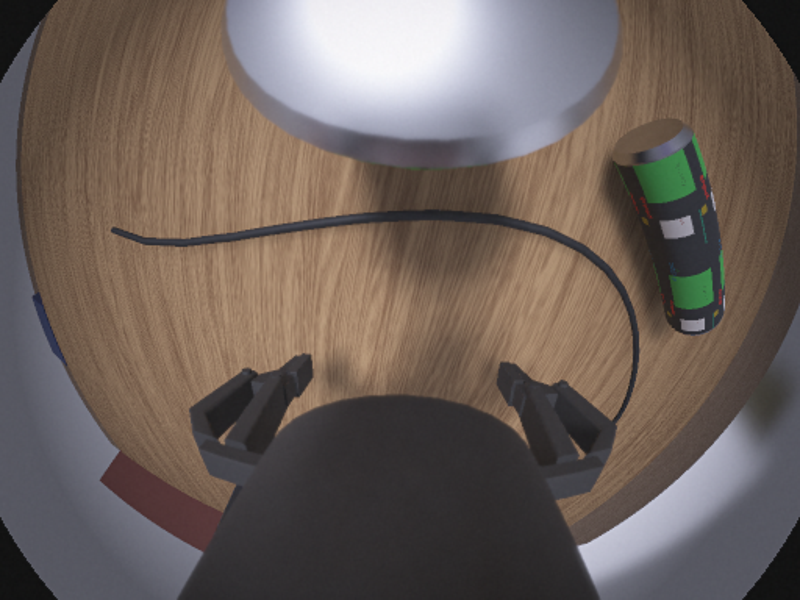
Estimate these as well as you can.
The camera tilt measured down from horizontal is 64°.
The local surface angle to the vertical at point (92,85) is 90°.
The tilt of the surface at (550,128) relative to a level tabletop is 45°.
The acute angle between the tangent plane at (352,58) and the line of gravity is 90°.
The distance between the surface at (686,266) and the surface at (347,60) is 0.178 m.
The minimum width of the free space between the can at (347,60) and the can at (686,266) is 0.066 m.
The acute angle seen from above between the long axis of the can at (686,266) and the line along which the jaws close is 47°.
